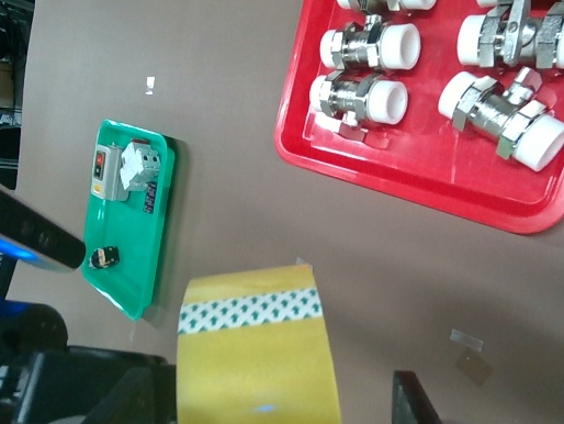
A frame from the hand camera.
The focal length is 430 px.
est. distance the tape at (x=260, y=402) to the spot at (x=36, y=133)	1251 millimeters
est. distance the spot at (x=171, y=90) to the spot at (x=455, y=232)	536 millimeters
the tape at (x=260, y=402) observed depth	148 millimeters
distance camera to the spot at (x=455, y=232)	396 millimeters
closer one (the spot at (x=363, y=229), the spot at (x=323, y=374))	the spot at (x=323, y=374)
